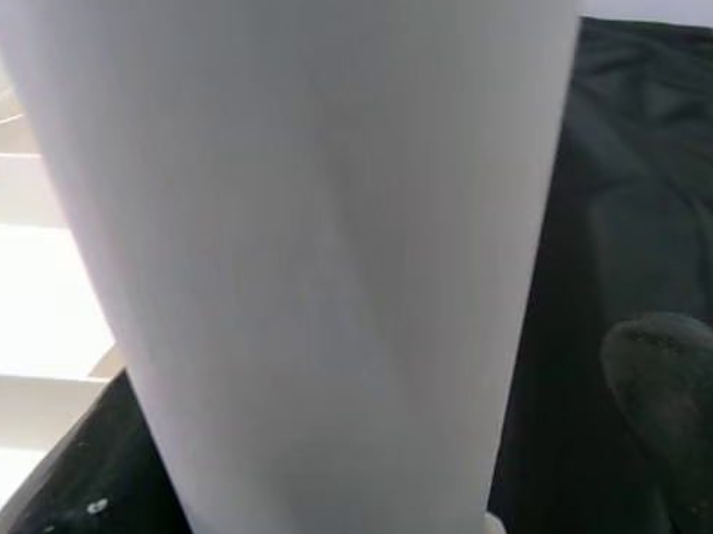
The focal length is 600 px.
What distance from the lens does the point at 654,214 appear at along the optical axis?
11.41 inches

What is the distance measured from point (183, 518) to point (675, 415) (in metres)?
0.061

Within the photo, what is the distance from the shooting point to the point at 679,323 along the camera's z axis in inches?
3.27

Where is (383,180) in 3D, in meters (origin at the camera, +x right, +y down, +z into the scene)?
(0.002, -0.007, 0.048)

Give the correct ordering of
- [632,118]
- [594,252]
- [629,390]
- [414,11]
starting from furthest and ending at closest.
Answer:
1. [632,118]
2. [594,252]
3. [629,390]
4. [414,11]

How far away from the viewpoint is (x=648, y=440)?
7.9 centimetres

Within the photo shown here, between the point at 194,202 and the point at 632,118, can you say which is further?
the point at 632,118

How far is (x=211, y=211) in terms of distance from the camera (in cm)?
5.0

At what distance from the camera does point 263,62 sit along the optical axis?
0.144 feet

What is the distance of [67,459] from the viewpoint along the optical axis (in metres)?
0.063

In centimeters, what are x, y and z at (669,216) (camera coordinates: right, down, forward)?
(15.5, -2.5, 28.9)

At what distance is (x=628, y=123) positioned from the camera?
1.269 ft

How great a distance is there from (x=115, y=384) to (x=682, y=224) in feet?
0.931

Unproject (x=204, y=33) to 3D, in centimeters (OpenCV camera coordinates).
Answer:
(-1.1, -1.7, 4.3)

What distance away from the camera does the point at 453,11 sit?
0.141 ft

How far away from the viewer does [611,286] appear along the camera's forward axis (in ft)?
0.796

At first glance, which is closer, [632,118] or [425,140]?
[425,140]

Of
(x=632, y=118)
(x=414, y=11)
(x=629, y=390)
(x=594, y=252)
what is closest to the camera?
(x=414, y=11)

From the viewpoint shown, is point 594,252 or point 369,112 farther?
point 594,252

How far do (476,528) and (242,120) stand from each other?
55 mm

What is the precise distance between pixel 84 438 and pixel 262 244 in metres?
0.032

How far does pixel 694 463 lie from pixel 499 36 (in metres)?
0.056
